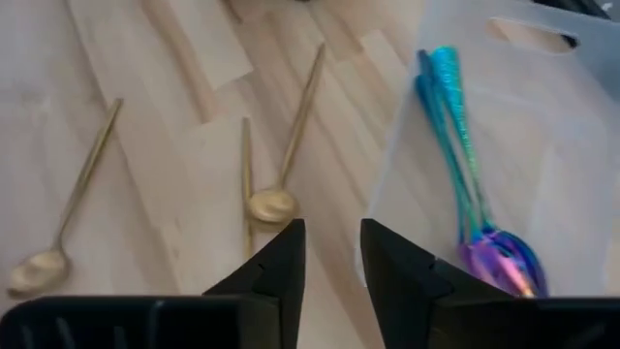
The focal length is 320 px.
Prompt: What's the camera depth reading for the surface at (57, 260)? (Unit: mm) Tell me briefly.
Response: Looks like 249 millimetres.

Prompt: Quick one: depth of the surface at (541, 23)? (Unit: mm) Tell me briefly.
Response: Around 278 millimetres.

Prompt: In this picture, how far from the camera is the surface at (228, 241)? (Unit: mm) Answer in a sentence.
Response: That's 250 millimetres.

